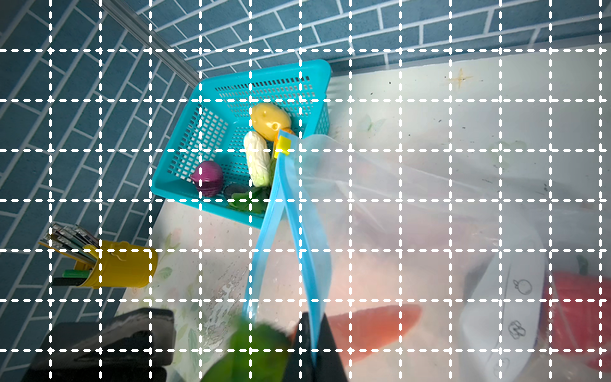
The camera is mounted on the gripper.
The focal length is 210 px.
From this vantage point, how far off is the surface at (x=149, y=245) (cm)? The range from the camera to the surface at (x=149, y=245) is 56.2 centimeters.
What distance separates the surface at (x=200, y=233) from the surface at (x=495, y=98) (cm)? Straight-line distance, the surface at (x=200, y=233) to the surface at (x=495, y=98): 58.9 centimeters.
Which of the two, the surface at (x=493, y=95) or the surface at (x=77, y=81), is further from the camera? From the camera's viewpoint, the farther of the surface at (x=493, y=95) and the surface at (x=77, y=81) is the surface at (x=77, y=81).
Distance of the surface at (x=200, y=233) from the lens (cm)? From where the picture was taken, the surface at (x=200, y=233) is about 49.2 centimeters away.
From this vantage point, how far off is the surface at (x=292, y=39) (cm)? The surface at (x=292, y=39) appears at a camera distance of 45.4 centimeters.
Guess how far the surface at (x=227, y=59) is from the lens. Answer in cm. The estimated depth of the surface at (x=227, y=59) from the camera is 56.8 centimeters.
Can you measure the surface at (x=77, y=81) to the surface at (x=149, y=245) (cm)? In the real scene, the surface at (x=77, y=81) and the surface at (x=149, y=245) are separated by 37.3 centimeters, point to point.
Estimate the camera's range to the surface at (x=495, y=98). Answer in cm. The image puts the surface at (x=495, y=98) at a depth of 31.6 centimeters.
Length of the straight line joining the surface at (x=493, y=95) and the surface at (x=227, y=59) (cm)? In the real scene, the surface at (x=493, y=95) and the surface at (x=227, y=59) are separated by 58.7 centimeters, point to point.
